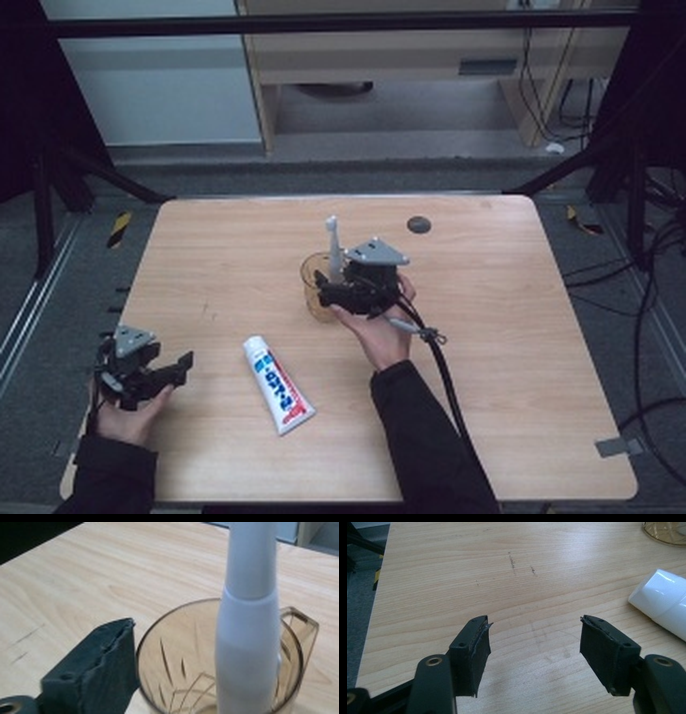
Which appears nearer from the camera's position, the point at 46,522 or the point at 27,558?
the point at 27,558

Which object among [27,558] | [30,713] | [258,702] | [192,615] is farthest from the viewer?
[27,558]

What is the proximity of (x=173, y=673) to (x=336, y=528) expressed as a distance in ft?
5.240

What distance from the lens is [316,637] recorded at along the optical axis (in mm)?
266

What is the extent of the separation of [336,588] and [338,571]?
0.112 ft

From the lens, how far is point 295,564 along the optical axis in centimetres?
35.2

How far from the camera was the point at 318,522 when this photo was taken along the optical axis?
1400mm

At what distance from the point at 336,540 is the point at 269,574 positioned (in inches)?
59.87

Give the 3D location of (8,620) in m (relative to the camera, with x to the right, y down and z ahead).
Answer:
(-0.163, 0.002, 0.349)

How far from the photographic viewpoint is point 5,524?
52.03 inches

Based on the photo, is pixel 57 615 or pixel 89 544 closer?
pixel 57 615

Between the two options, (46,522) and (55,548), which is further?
(46,522)

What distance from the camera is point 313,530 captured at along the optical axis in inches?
54.46

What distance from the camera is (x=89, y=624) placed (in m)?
0.325

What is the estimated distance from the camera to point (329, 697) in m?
0.221

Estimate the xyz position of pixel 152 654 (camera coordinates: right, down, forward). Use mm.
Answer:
(-8, 19, 163)

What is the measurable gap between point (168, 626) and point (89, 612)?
0.619 feet

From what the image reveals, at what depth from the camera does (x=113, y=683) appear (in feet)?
0.272

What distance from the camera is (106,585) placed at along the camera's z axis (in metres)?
0.371

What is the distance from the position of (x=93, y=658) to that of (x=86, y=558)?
370mm

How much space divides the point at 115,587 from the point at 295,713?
0.238m

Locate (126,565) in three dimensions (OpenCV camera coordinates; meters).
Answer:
(-0.051, -0.065, 0.398)

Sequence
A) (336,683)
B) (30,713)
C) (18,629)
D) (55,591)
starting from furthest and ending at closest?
(55,591), (18,629), (336,683), (30,713)
